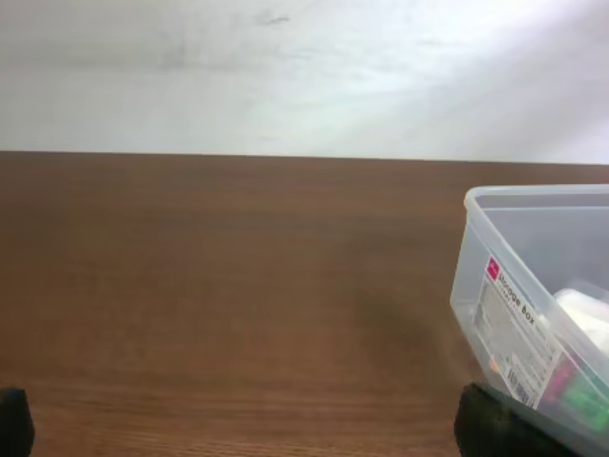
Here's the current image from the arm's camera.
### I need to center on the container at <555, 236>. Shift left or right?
Pretty sure it's right.

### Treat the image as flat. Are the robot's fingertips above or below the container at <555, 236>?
In the image, the robot's fingertips are below the container at <555, 236>.

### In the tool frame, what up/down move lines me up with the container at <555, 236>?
Move 6.5 centimetres down.

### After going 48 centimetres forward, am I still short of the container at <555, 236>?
No

